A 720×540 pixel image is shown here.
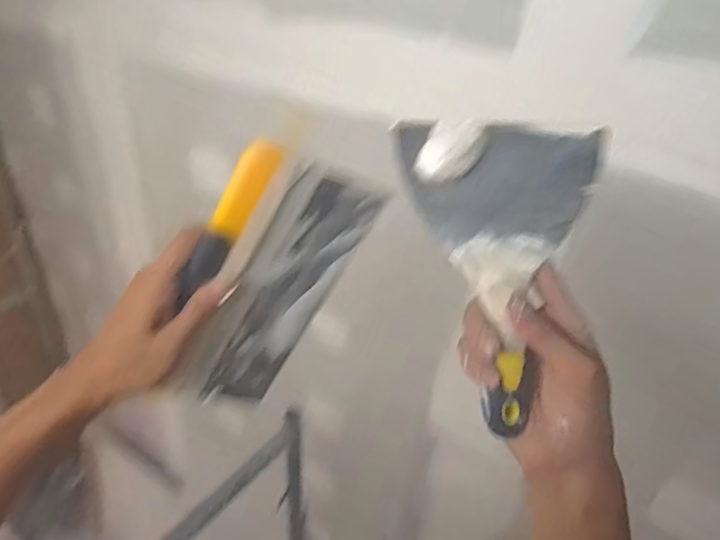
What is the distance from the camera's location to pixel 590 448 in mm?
336

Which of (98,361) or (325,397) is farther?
(325,397)

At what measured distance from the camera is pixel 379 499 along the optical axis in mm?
1583

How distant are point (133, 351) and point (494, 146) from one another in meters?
0.29

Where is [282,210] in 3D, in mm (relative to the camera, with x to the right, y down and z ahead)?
(-59, -45, 392)

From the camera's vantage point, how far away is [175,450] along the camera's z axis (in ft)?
6.15

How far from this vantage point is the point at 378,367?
1.60m

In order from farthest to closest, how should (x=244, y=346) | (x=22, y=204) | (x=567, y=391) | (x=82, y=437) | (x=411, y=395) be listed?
(x=82, y=437), (x=22, y=204), (x=411, y=395), (x=244, y=346), (x=567, y=391)

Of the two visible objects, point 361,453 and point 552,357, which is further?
point 361,453

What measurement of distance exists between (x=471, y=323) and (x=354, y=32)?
740 mm

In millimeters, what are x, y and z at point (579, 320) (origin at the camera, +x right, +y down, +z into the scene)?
(152, 35, 358)

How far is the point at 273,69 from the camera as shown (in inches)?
40.48

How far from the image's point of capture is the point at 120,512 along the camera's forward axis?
2.14 metres

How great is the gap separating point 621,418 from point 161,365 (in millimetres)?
836

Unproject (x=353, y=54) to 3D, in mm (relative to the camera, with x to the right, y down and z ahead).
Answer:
(-12, -390, 939)

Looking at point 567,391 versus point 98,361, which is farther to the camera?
point 98,361

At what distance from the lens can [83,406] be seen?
0.38 m

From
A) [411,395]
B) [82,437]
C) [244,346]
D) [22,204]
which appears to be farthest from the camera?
[82,437]

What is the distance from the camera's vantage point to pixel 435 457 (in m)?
1.52

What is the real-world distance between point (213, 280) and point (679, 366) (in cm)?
78.0

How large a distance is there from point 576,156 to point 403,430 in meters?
1.36

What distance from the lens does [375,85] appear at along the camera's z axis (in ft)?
3.08

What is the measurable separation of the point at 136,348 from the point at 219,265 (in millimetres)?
83
